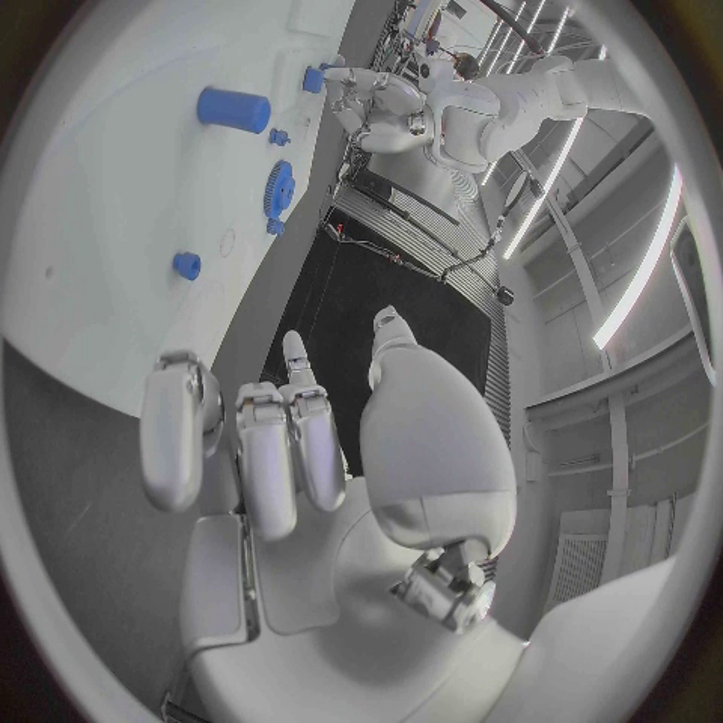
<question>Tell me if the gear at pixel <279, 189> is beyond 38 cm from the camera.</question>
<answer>No</answer>
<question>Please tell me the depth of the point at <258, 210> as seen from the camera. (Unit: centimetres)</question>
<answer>19.4 cm</answer>
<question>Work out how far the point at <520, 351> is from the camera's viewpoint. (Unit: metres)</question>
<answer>1.766 m</answer>
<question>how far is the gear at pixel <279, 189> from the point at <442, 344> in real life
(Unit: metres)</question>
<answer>1.132 m</answer>
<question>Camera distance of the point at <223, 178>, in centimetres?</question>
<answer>11.3 cm</answer>
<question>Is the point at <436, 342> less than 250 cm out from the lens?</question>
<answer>Yes</answer>
